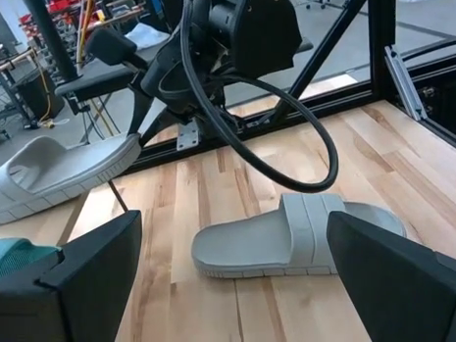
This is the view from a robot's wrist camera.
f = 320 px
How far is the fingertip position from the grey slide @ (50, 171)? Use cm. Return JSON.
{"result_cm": 36.1}

